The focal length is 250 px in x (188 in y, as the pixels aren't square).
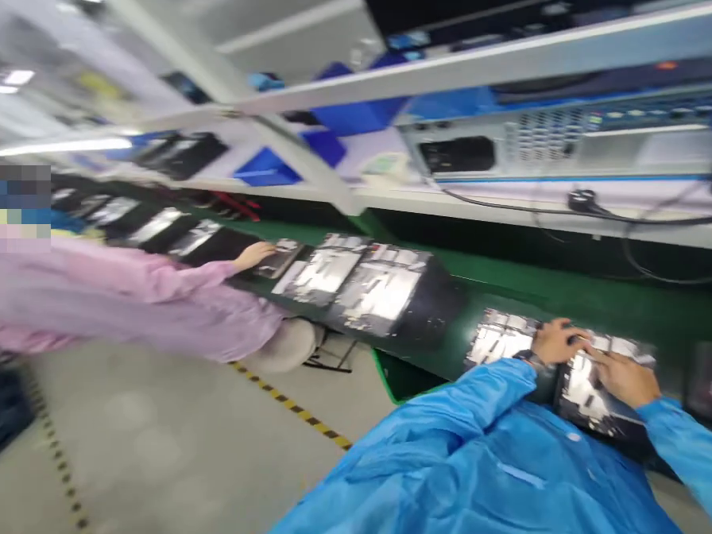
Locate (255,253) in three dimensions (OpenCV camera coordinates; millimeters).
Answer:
(-330, -59, 1042)

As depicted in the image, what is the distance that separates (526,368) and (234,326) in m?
1.13

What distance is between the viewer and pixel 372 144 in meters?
0.68

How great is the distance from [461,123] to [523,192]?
0.16 meters

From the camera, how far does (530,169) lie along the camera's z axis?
1.096ft

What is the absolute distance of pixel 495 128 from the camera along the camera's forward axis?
317 mm

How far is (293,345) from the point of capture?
1.37m

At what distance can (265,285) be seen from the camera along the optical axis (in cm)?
129.7

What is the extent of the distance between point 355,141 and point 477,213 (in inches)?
19.11

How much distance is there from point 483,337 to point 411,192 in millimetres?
532

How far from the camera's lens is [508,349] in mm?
562

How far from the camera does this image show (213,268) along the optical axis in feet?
3.33

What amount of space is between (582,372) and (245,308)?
121.6cm

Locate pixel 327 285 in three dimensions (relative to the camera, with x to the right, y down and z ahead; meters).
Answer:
(-0.053, 0.056, 0.592)

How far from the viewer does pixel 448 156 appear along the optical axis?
41.8cm

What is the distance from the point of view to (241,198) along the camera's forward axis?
115.7 cm

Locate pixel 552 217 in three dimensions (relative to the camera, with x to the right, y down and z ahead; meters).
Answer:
(0.286, -0.100, 0.304)
